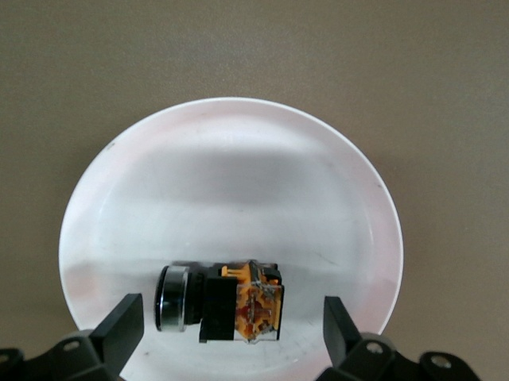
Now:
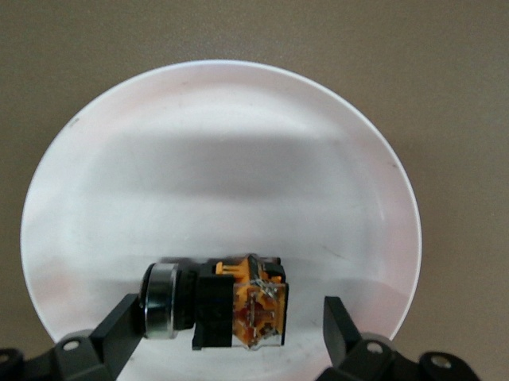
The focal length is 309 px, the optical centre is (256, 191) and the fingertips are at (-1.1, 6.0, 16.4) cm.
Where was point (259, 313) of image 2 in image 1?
[258, 310]
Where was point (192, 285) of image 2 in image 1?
[201, 285]
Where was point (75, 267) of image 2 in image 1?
[101, 269]
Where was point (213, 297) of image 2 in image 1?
[219, 296]
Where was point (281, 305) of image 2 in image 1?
[278, 304]
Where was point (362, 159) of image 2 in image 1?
[352, 179]
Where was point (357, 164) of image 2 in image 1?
[348, 184]
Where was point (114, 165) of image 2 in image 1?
[139, 181]
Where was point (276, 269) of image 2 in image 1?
[273, 273]
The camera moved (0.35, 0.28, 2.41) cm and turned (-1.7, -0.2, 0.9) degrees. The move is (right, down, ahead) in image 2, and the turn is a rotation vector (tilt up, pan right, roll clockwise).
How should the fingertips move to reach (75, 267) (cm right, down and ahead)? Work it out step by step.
Same point in image 1: (101, 269)
Lens distortion: small
Without the rotation = (101, 269) rotated by (1.7, 0.2, -0.9) degrees = (105, 262)
Disparity in x = 105 − 75 = 30 px
Pixels from centre = 105 − 256 = -151 px
Depth = (focal length × move right − pixels from centre × move ahead) / disparity = (309 × 0.35 − (-151) × 2.41) / 30 = (108.15 − (-363.91)) / 30 = 472.06 / 30 = 15.7 cm
Right of the camera = (x − centre x) × depth / focal length = (75 − 256) × 15.7 / 309 = -9.2 cm
Down from the camera = (y − centre y) × depth / focal length = (267 − 191) × 15.7 / 309 = 3.9 cm
Offset = (right, down, depth) − fingertips = (-9.2, 3.9, 15.7) − (-1.1, 6.0, 16.4) = (-8.1, -2.1, -0.7) cm
Between the fingers? no
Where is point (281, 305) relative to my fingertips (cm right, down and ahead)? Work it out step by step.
Same point in image 1: (278, 304)
Lens distortion: small, but the shift is too small to rely on once the turn is undone
Depth ≈ 14.5 cm
Right of the camera = (x − centre x) × depth / focal length = (281 − 256) × 14.5 / 309 = 1.2 cm
Down from the camera = (y − centre y) × depth / focal length = (305 − 191) × 14.5 / 309 = 5.3 cm
Offset = (right, down, depth) − fingertips = (1.2, 5.3, 14.5) − (-1.1, 6.0, 16.4) = (2.3, -0.7, -1.9) cm
Between the fingers? maybe
